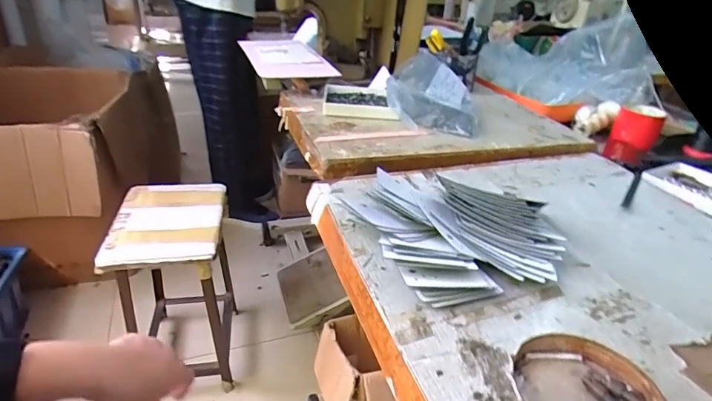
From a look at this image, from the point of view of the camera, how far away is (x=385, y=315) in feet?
1.280

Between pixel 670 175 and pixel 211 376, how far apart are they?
3.664ft

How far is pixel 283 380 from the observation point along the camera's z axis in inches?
45.91

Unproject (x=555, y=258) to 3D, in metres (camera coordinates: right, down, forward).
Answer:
(0.205, 0.059, 0.446)

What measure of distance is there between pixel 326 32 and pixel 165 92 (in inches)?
36.32

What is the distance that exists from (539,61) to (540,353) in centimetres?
86.5

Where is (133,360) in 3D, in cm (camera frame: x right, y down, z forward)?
(-19.2, 13.8, 37.5)

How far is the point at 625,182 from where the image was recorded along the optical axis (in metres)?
0.661

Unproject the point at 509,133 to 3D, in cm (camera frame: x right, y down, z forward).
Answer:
(26.9, -11.8, 76.2)

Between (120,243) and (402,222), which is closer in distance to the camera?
(402,222)

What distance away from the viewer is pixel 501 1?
2.352 meters

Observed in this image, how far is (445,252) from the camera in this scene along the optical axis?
1.367ft

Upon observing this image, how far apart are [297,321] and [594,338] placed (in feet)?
3.182

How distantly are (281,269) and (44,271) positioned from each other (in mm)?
724

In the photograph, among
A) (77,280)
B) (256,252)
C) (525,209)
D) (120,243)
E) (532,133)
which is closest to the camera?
(525,209)

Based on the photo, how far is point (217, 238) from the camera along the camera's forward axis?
3.223ft

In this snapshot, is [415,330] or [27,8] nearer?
[415,330]

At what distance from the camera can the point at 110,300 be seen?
1452 millimetres

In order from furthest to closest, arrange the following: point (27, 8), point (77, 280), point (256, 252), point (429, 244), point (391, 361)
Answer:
point (27, 8)
point (256, 252)
point (77, 280)
point (429, 244)
point (391, 361)

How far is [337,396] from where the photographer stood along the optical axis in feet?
2.539

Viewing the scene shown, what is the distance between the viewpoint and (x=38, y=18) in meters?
1.873

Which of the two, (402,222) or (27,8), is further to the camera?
(27,8)

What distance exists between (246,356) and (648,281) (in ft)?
3.518
